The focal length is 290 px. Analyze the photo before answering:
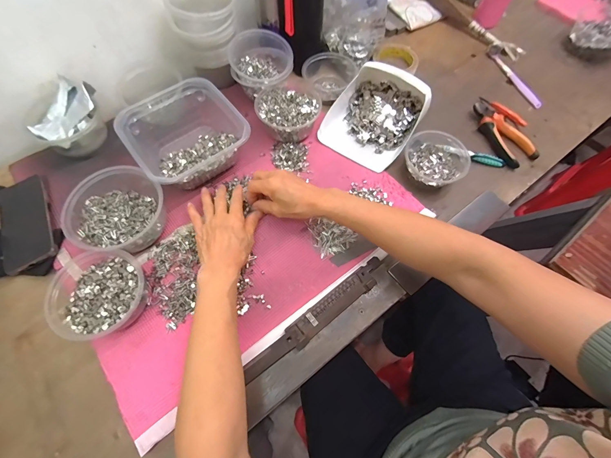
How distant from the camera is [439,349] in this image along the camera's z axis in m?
0.606

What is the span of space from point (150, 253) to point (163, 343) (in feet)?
0.450

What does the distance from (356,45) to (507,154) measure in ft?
1.200

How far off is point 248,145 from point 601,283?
655 millimetres

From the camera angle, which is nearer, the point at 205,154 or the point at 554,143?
the point at 205,154

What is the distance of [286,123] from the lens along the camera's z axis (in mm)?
502

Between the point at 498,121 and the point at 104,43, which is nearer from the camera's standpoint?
the point at 104,43

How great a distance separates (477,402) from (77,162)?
0.844m

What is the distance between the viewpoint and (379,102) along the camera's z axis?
53.8cm

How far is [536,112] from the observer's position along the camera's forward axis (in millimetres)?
603

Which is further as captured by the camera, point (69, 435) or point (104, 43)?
point (104, 43)

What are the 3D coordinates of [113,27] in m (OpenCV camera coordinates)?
(-0.332, -0.349, 0.504)

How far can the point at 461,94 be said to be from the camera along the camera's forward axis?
62.7cm

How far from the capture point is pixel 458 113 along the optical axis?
0.606 metres

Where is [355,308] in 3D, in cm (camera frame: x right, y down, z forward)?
(7.5, 12.0, 43.9)

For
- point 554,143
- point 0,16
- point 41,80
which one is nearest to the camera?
point 0,16

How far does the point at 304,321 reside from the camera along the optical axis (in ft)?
1.334

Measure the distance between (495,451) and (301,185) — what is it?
36.5 cm

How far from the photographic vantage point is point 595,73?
651 mm

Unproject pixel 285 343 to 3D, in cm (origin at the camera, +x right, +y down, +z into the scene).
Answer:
(-2.7, 15.4, 39.0)

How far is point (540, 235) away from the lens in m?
0.799

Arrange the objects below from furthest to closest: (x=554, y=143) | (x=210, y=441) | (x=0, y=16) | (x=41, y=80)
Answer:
1. (x=554, y=143)
2. (x=41, y=80)
3. (x=0, y=16)
4. (x=210, y=441)

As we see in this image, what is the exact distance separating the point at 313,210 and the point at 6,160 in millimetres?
576
